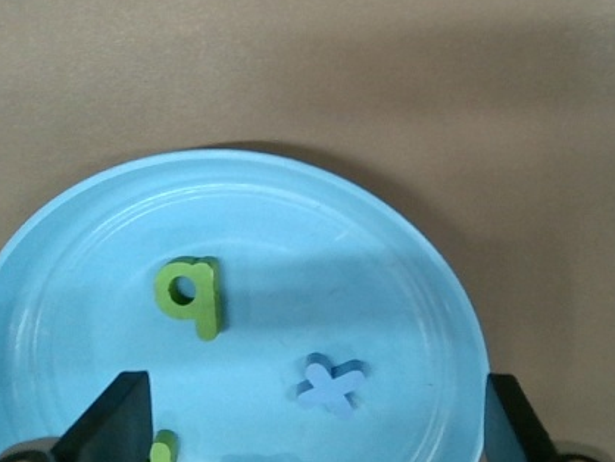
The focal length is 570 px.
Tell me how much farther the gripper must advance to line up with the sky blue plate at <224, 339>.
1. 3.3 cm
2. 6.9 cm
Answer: 2. 6.9 cm
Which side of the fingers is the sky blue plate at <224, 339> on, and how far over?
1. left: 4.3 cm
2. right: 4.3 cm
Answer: 1. left: 4.3 cm
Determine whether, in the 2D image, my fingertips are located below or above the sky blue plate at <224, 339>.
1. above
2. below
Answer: 2. below
